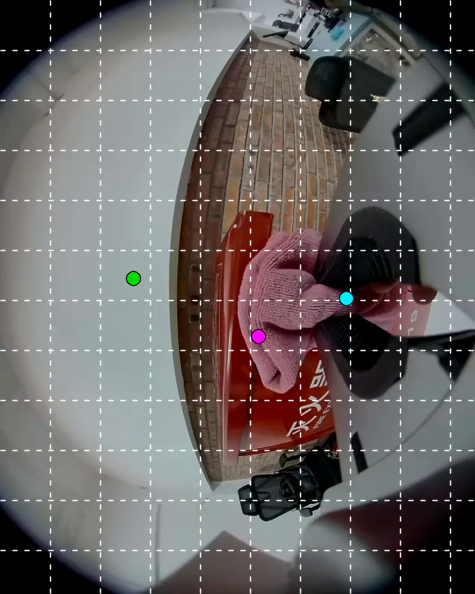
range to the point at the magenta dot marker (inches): 3.4
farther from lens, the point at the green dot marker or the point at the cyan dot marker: point at the green dot marker
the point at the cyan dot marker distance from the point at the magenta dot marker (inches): 2.6
